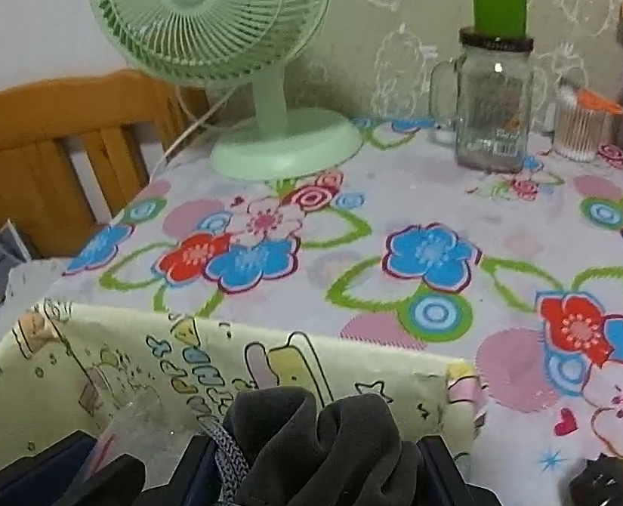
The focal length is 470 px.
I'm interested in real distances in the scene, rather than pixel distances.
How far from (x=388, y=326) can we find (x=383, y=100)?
1.253 ft

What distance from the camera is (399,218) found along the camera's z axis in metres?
0.39

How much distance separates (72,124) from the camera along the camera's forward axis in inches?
26.39

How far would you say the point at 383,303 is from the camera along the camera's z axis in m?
0.31

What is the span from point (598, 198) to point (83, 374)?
452mm

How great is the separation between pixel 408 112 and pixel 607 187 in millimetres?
268

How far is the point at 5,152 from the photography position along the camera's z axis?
0.74 meters

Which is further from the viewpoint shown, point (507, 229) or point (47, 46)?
point (47, 46)

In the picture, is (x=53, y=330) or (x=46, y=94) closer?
(x=53, y=330)

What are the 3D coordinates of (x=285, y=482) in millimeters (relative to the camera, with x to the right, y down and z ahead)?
(-6, 49, 91)

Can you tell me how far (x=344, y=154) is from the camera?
0.49 m

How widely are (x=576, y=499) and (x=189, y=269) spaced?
31.2 centimetres

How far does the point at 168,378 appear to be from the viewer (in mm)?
186

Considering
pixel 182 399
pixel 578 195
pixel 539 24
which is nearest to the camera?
pixel 182 399

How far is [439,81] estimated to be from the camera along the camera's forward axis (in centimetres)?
53.6

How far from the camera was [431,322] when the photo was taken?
287mm

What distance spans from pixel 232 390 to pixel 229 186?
326 mm

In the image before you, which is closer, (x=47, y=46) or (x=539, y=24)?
(x=539, y=24)

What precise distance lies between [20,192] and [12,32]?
0.33 meters

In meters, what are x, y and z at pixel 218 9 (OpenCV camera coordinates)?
(-0.073, -0.199, 0.334)

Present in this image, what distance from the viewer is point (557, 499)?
0.18m

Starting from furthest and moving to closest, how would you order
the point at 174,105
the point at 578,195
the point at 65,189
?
the point at 65,189
the point at 174,105
the point at 578,195

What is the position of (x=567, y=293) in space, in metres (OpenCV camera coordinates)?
(0.181, 0.023, 0.294)
